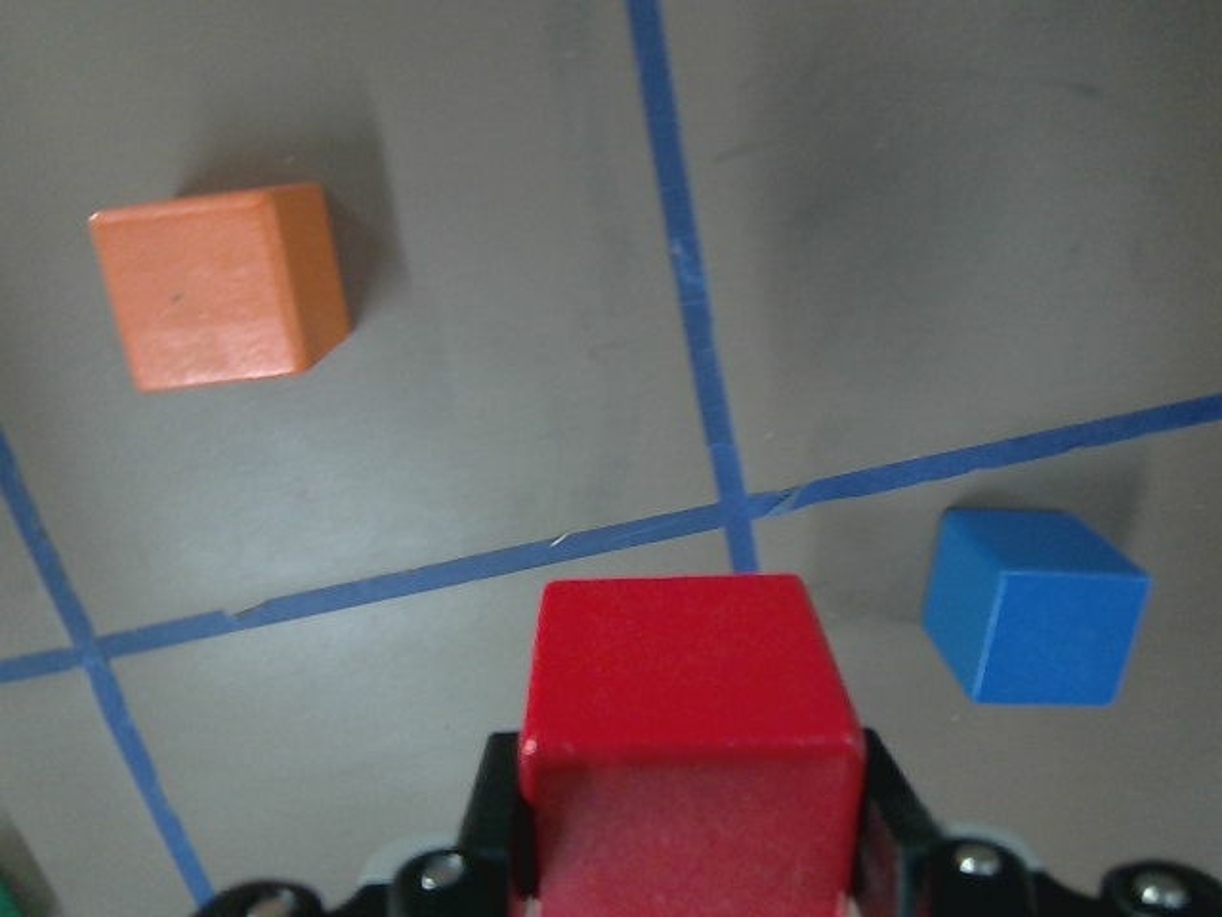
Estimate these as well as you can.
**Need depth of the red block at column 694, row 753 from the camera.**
4.8 inches

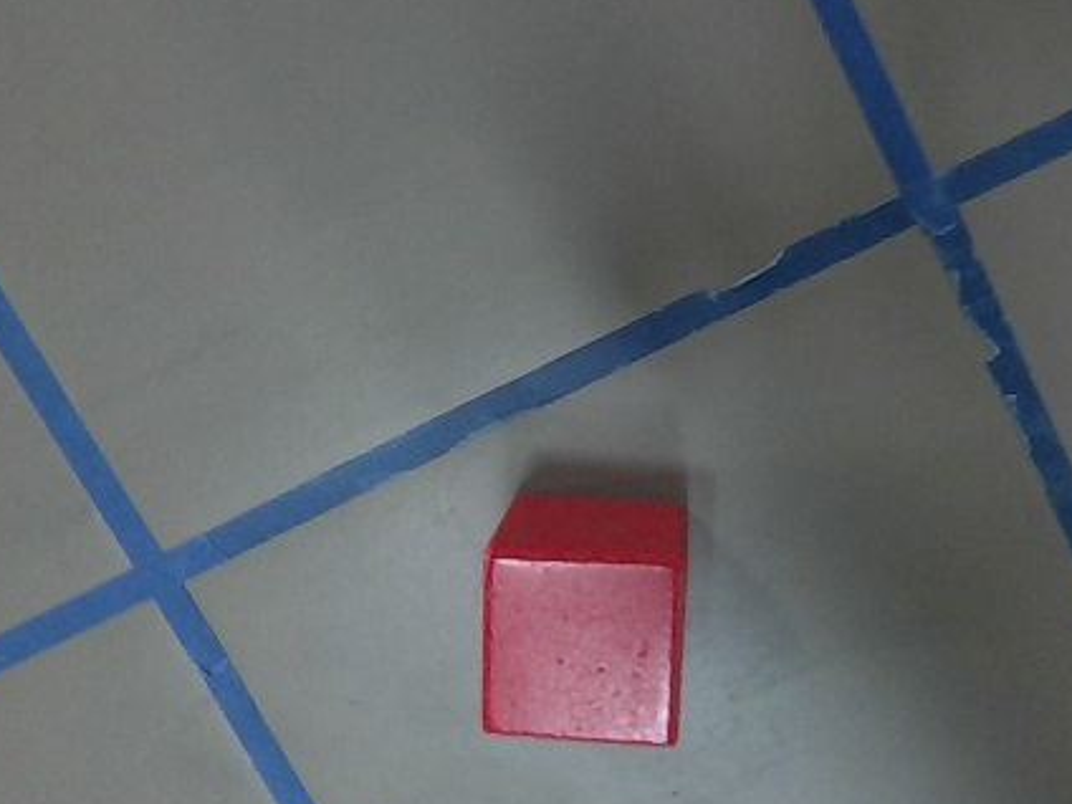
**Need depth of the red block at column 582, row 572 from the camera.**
10.9 inches

